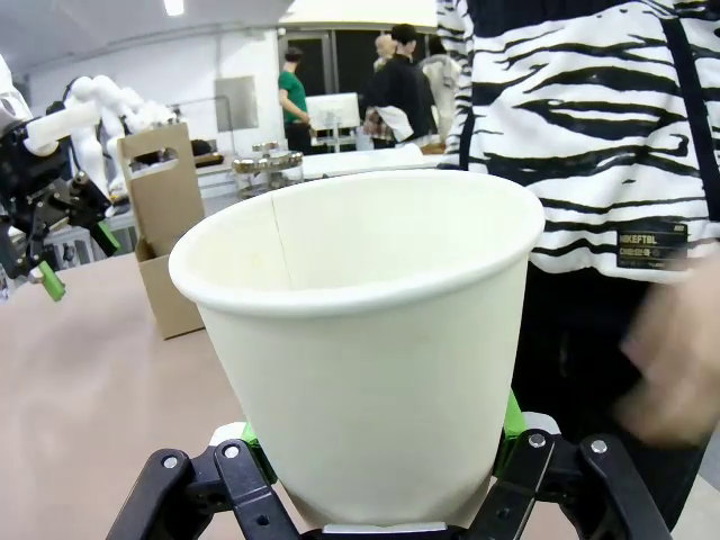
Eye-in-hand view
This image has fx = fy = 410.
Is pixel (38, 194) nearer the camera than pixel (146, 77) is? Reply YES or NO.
YES.
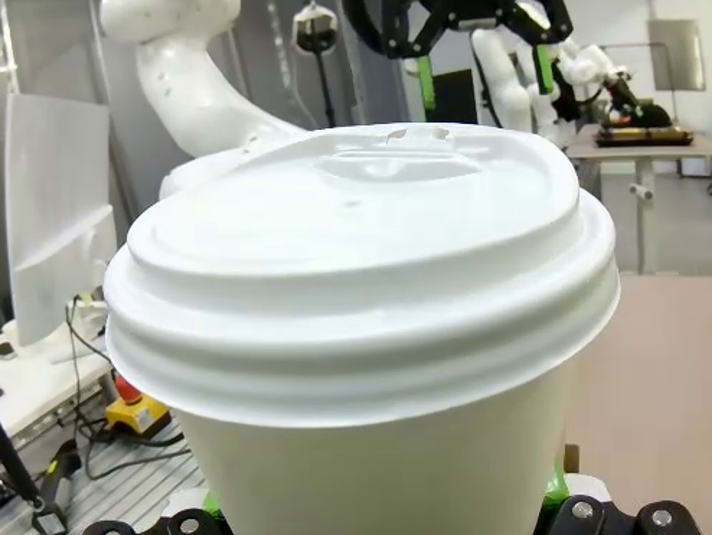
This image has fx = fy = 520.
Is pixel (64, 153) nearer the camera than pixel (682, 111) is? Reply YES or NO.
YES.
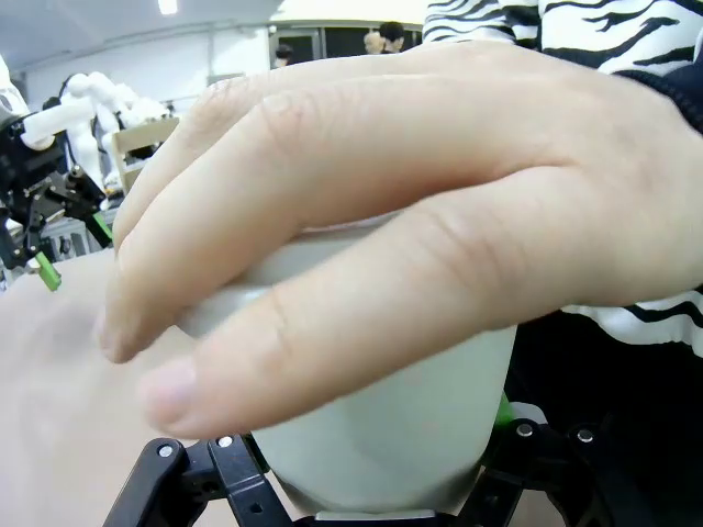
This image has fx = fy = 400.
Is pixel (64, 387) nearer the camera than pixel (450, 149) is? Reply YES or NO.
NO.
